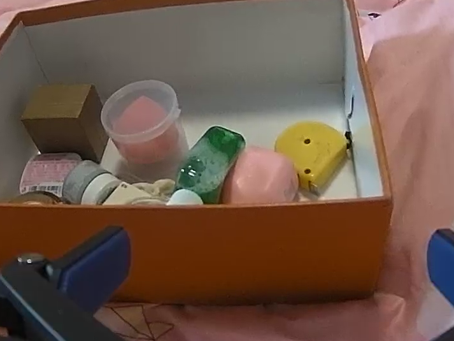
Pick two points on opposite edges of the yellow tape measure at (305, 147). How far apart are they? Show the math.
True span: about 5.6 cm
Edge pixels: (283, 131), (337, 171)
Apparent span = sqrt((337 - 283)^2 + (171 - 131)^2) = 67 px
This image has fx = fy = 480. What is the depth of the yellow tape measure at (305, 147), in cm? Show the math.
Distance = focal length * true span / apparent span = 480 * 5.6 / 67 = 40.1 cm
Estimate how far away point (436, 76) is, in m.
0.350
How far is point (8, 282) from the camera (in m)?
0.076
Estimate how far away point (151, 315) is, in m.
0.303
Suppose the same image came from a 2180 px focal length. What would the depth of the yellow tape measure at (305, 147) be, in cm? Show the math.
Distance = focal length * true span / apparent span = 2180 * 5.6 / 67 = 182.2 cm
